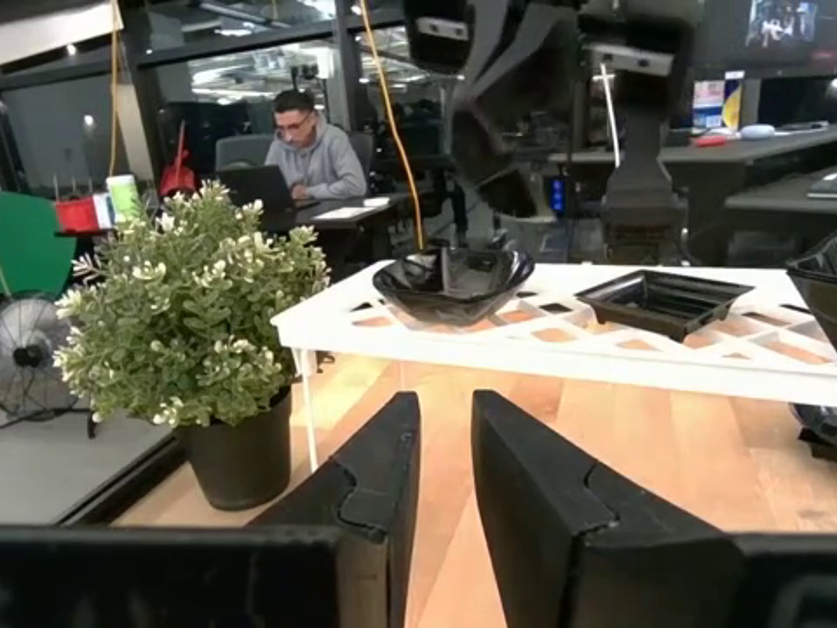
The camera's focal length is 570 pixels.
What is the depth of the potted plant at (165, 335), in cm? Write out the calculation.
True size ≈ 13.3 cm
Edges: (57, 315), (292, 360)
Apparent size = √((292 - 57)² + (360 - 315)²) = 239 px
Distance from the camera = focal length · true size / apparent size = 570 · 13.3 / 239 = 31.7 cm
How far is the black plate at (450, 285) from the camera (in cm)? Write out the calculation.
True size ≈ 7.3 cm
Edges: (373, 283), (516, 290)
Apparent size = √((516 - 373)² + (290 - 283)²) = 143 px
Distance from the camera = focal length · true size / apparent size = 570 · 7.3 / 143 = 29.1 cm
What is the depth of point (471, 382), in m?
0.558
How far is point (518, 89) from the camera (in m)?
0.330
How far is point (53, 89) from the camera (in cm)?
407.2
